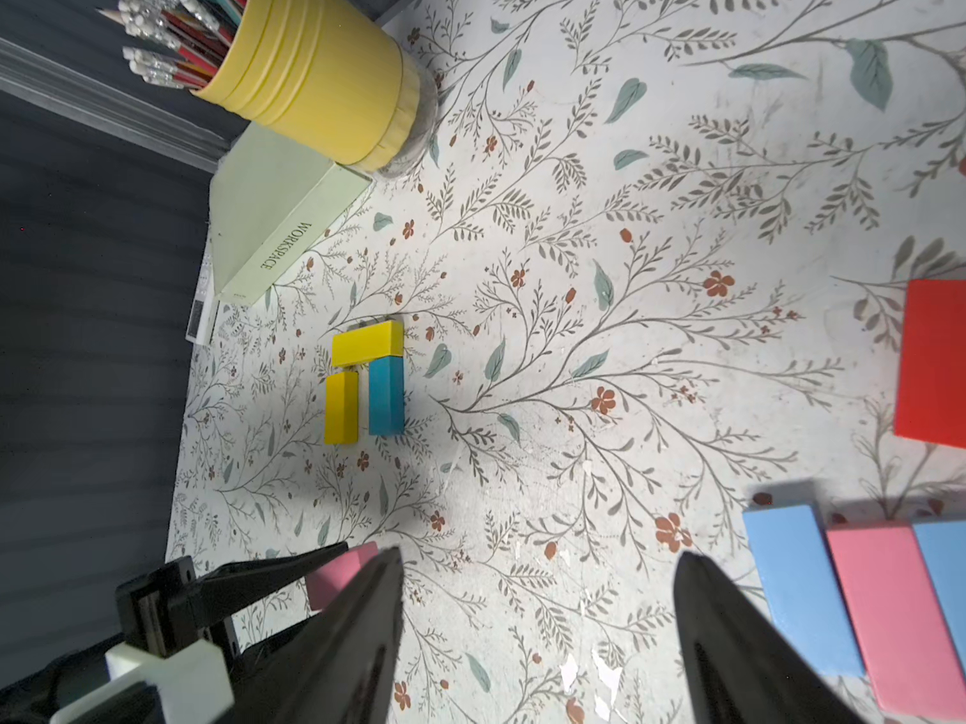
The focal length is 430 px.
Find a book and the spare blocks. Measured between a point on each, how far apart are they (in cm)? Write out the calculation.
Book: pixel (268, 223), depth: about 47.4 cm
Spare blocks: pixel (952, 365), depth: about 16.4 cm
Offset in the image plane: about 47.8 cm
Depth offset = 47.4 - 16.4 = 31.0 cm
Total distance = sqrt(offset in the image plane^2 + depth offset^2) = sqrt(47.8^2 + 31.0^2) = 57.0 cm
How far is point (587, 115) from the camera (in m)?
0.298
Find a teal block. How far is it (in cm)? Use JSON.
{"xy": [386, 396], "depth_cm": 35.8}
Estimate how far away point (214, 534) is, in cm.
53.6
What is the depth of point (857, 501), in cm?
18.8
